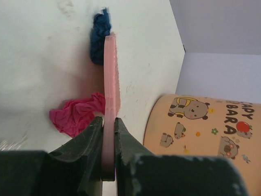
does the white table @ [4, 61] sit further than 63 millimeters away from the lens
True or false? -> True.
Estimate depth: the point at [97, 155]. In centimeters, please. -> I'd say 8.2 centimeters.
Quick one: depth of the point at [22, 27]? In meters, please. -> That's 0.133 meters.
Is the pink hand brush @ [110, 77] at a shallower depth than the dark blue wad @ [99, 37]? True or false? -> True.
